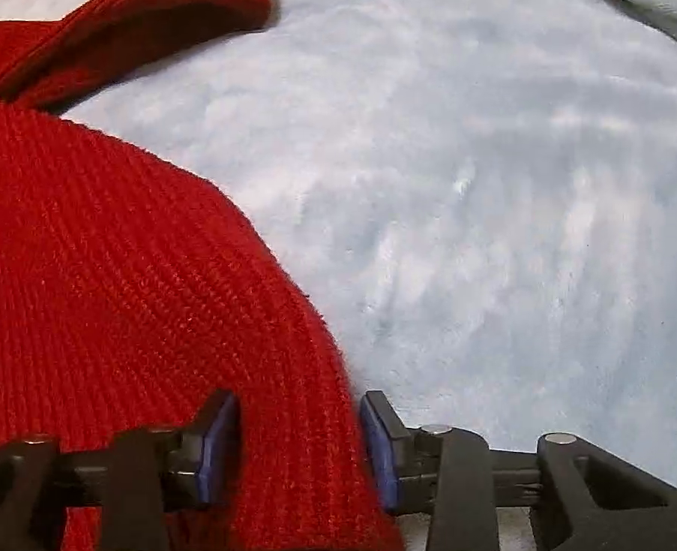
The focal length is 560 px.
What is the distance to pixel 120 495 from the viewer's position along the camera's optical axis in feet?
0.24

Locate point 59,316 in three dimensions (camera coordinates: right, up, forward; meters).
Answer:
(-0.090, -0.013, 0.169)

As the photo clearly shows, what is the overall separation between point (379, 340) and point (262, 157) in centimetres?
11.3

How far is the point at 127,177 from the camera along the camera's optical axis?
0.19 meters

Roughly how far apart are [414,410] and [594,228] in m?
0.09

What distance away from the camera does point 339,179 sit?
0.752ft

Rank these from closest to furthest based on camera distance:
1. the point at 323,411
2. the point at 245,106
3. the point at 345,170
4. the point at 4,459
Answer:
the point at 4,459
the point at 323,411
the point at 345,170
the point at 245,106

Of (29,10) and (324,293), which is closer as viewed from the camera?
(324,293)

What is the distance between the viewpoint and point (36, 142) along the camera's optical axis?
237 mm

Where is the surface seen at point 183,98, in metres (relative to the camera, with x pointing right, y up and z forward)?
(-0.087, 0.101, 0.304)

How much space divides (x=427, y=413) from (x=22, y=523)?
0.395 ft

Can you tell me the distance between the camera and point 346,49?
0.963 ft

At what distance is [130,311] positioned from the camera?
0.526 ft

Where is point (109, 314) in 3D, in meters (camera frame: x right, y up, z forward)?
(-0.069, -0.012, 0.163)

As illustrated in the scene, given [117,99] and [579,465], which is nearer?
[579,465]

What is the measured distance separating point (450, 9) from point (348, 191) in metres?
0.15

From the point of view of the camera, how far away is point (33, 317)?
172mm

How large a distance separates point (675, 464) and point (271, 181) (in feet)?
0.62

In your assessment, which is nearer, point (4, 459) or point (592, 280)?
point (4, 459)

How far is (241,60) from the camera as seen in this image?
0.32 m

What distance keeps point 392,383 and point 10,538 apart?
0.415 ft

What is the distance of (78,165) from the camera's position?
7.93 inches

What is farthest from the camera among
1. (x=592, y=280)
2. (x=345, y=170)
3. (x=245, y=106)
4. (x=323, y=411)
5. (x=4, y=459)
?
(x=245, y=106)
